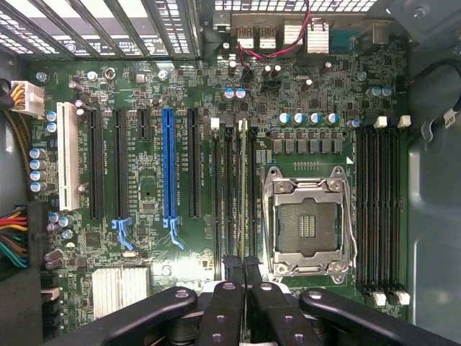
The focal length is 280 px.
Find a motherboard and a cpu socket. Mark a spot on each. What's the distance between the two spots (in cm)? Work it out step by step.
Motherboard: pixel (194, 163), depth ≈ 23.3 cm
Cpu socket: pixel (310, 241), depth ≈ 24.3 cm
Gap across the image ≈ 11.8 cm
Depth gap = 24.3 - 23.3 = 1.0 cm
Distance = √(gap across the image² + depth gap²) = √(11.8² + 1.0²) = 11.8 cm
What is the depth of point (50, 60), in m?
0.23
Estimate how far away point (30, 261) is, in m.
0.21
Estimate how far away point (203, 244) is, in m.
0.24
